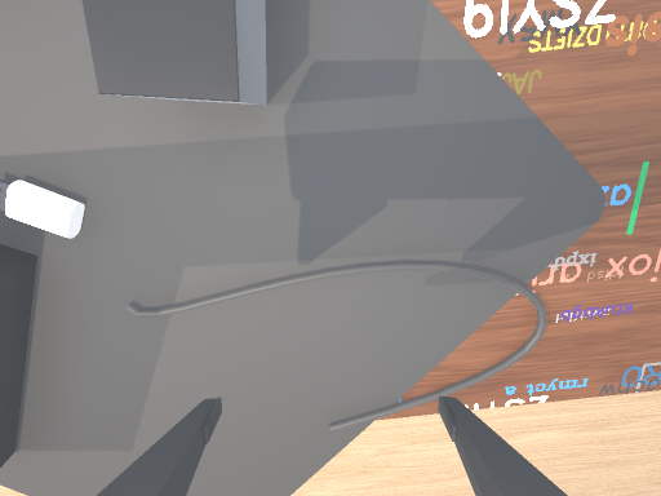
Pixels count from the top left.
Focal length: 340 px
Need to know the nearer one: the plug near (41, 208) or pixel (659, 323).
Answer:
It's the plug near (41, 208).
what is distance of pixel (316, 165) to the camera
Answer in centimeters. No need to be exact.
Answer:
The camera is 17 cm from pixel (316, 165).
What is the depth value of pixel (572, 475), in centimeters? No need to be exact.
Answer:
It's roughly 123 cm from the lens.
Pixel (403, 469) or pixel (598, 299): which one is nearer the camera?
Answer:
pixel (598, 299)
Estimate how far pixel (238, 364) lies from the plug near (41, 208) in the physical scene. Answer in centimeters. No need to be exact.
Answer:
About 13 cm.
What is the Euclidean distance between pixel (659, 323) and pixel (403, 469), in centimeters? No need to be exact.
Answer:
Estimated: 122 cm.
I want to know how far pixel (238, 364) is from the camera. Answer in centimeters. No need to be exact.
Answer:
About 21 cm.
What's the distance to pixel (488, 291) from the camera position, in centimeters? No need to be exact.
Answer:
Looks like 20 cm.
